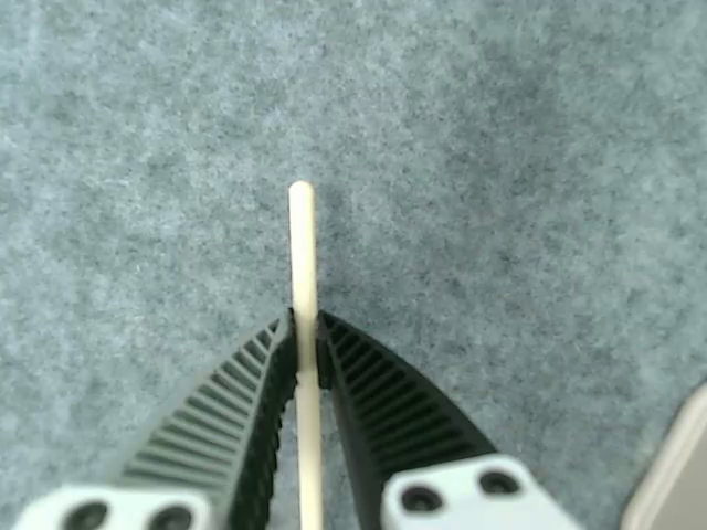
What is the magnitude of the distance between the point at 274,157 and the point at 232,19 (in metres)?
0.036

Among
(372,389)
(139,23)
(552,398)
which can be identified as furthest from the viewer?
(552,398)

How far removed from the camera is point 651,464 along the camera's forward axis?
6.38 inches

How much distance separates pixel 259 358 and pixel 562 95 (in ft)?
0.371

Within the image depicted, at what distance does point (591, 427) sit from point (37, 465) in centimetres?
16.3

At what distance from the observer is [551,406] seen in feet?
0.506

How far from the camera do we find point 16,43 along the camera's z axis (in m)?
0.124

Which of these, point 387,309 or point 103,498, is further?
point 387,309

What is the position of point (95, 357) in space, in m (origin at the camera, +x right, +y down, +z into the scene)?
(-0.069, 0.024, 0.135)

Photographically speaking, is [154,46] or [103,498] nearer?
[103,498]

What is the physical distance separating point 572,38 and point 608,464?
13.0 centimetres

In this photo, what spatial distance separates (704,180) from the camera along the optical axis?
151mm

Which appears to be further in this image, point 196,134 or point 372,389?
point 196,134

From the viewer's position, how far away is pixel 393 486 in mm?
72

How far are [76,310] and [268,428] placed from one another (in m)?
0.070

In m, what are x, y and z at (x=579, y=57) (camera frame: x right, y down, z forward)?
(0.065, -0.060, 0.143)

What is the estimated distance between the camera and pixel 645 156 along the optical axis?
148 millimetres

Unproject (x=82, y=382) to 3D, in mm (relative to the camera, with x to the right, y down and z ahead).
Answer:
(-73, 31, 135)

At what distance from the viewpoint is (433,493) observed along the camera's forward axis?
72 millimetres

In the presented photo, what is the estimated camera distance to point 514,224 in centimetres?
14.7

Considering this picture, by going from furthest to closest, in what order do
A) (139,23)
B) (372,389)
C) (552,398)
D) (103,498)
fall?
(552,398), (139,23), (372,389), (103,498)

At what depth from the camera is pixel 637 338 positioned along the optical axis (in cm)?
15.6

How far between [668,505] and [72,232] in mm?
190
